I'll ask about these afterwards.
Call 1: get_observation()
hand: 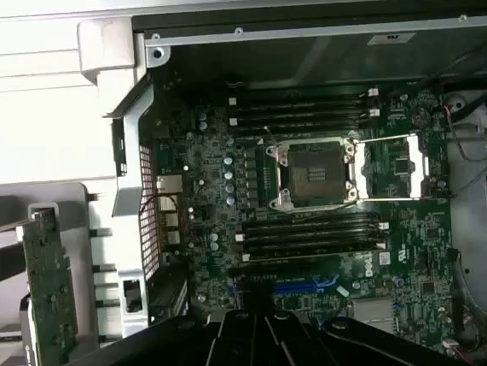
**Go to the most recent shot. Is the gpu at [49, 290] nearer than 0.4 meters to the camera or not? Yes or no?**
Yes

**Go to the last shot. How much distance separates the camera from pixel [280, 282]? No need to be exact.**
~0.35 meters

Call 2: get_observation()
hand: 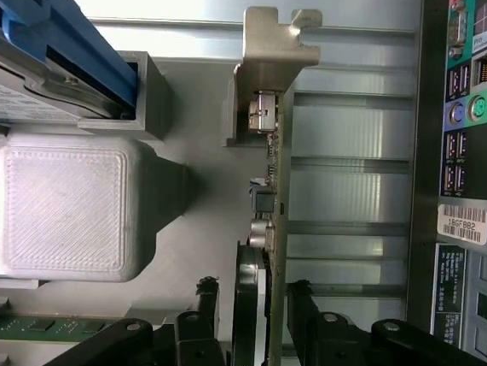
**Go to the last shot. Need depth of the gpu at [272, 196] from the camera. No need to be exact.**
~0.13 meters

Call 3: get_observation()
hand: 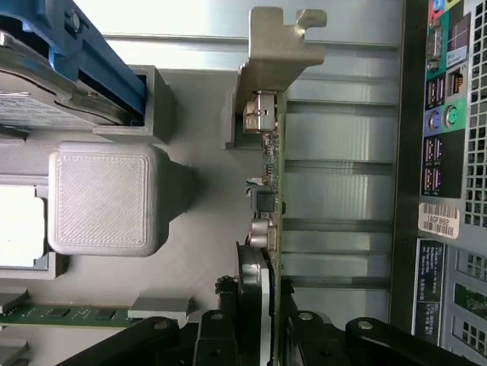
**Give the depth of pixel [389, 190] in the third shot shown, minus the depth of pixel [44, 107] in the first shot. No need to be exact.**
-0.13 meters

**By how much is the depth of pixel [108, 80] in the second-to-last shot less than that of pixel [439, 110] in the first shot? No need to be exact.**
0.23 meters

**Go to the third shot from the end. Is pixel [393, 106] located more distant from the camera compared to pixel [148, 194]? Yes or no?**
Yes

